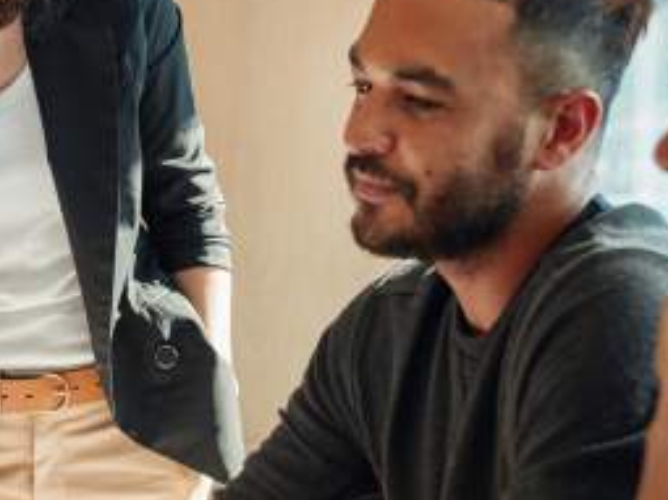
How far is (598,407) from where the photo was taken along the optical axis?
1.36m

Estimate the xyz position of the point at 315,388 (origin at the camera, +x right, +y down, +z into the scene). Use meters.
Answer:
(-0.02, 0.13, 1.74)

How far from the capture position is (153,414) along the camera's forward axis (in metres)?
2.07

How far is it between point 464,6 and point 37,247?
716 mm

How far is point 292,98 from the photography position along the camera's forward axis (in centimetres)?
357

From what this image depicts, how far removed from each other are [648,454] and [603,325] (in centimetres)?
16

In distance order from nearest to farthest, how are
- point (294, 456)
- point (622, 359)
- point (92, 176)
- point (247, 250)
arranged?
point (622, 359) < point (294, 456) < point (92, 176) < point (247, 250)

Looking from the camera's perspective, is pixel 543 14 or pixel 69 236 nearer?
pixel 543 14

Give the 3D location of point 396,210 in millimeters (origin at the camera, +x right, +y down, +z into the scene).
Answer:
(50, -32, 1527)

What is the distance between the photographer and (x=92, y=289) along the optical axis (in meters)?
2.03

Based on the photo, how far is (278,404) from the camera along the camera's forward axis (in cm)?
355

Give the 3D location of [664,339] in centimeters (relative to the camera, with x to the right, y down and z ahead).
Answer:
(22, 6, 127)

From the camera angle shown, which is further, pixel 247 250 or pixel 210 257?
pixel 247 250

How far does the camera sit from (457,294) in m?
1.62

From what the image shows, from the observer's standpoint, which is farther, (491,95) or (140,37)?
(140,37)

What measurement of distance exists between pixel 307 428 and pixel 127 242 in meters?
0.43

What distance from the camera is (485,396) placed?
1.52 meters

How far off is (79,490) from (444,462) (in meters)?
0.57

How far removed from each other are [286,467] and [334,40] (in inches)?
77.7

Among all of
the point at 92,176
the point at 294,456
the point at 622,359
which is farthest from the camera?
the point at 92,176

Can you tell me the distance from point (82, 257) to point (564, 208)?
664 millimetres

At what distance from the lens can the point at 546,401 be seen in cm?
139

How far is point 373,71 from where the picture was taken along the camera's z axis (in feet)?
5.04
